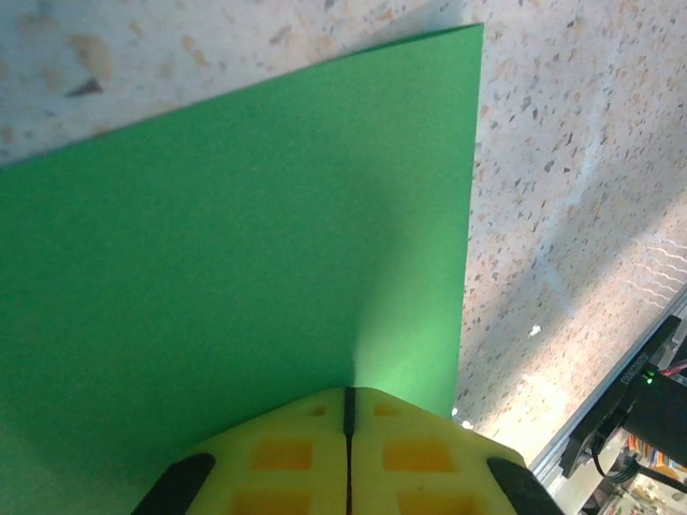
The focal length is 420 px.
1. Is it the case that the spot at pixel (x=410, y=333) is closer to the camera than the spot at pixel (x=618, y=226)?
Yep.
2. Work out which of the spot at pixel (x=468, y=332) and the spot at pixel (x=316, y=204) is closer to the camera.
The spot at pixel (x=316, y=204).
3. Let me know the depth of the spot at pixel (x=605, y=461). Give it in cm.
37.9 cm.
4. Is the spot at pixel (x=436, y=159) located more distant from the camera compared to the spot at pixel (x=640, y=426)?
Nope.
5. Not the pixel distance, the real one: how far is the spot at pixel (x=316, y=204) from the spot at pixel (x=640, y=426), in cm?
42.5 cm.
